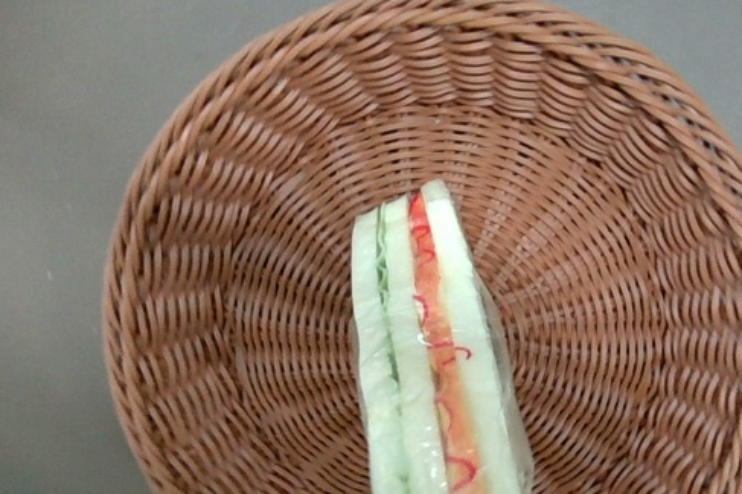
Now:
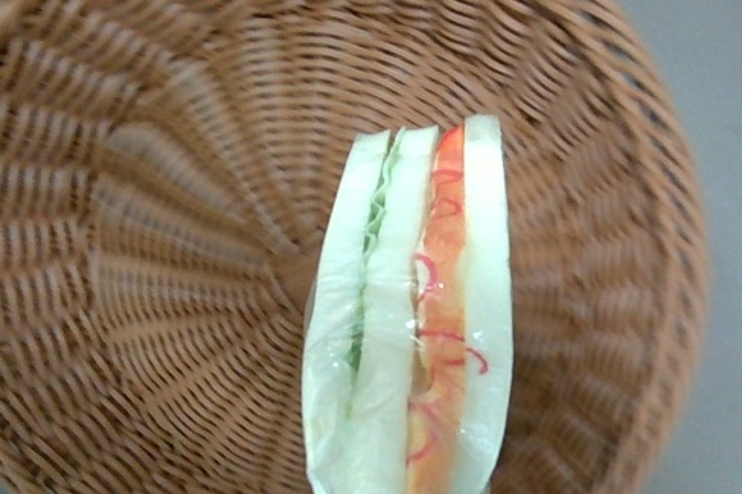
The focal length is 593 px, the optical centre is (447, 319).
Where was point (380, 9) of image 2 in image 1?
[446, 98]
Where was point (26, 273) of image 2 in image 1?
[192, 384]
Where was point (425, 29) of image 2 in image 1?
[488, 105]
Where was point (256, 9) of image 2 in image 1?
[341, 120]
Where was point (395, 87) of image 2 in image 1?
[471, 160]
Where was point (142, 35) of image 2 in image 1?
[252, 166]
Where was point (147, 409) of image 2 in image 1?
[306, 476]
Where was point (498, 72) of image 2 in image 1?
[558, 128]
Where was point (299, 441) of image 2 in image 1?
hidden
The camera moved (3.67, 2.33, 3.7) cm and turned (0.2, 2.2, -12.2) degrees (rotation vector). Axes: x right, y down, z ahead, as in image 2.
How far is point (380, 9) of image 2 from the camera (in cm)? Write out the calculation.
Same point in image 1: (446, 98)
Lens distortion: small
Corrected for the turn = (446, 98) rotated by (-0.2, -2.2, 12.2) degrees = (470, 103)
Disparity in y = 103 − 9 = 94 px
Pixels from centre = 103 − 319 = -216 px
Depth = (focal length × move down − pixels from centre × move ahead) ÷ disparity = (593 × 2.33 − (-216) × 3.7) ÷ 94 = (1381.69 − (-799.2)) ÷ 94 = 2180.89 ÷ 94 = 23.2 cm
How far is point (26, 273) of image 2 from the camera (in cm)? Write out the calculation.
Same point in image 1: (192, 384)
Lens distortion: small
Corrected for the turn = (192, 384) rotated by (-0.2, -2.2, 12.2) degrees = (156, 328)
Disparity in x = 156 − 26 = 130 px
Pixels from centre = 156 − 447 = -291 px
Depth = (focal length × move right − pixels from centre × move ahead) ÷ disparity = (593 × 3.67 − (-291) × 3.7) ÷ 130 = (2176.31 − (-1076.7)) ÷ 130 = 3253.01 ÷ 130 = 25.0 cm
